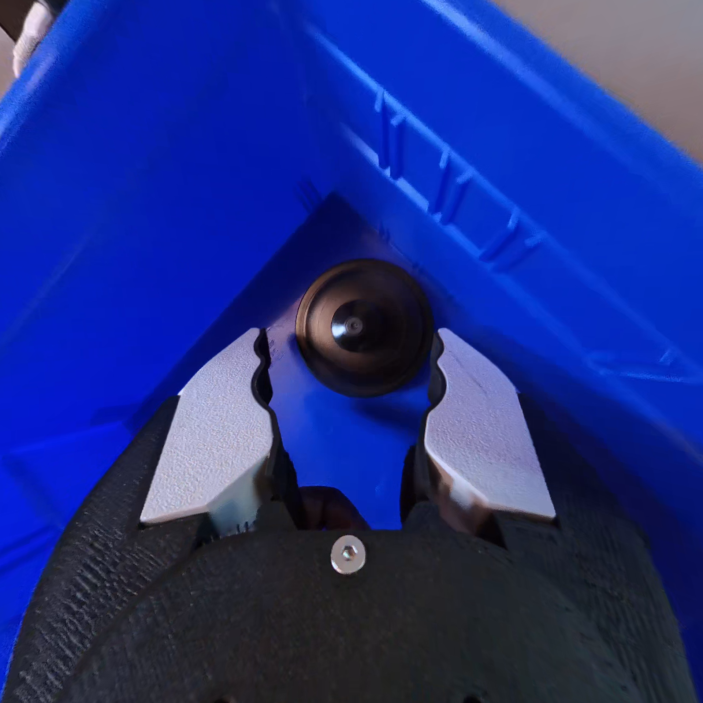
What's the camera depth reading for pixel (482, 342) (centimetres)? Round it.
I'd say 14 centimeters.
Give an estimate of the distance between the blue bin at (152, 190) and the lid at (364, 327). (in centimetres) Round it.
8 centimeters or so.
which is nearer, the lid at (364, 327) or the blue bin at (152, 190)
The blue bin is closest.
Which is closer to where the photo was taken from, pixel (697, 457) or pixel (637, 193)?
Pretty sure it's pixel (637, 193).
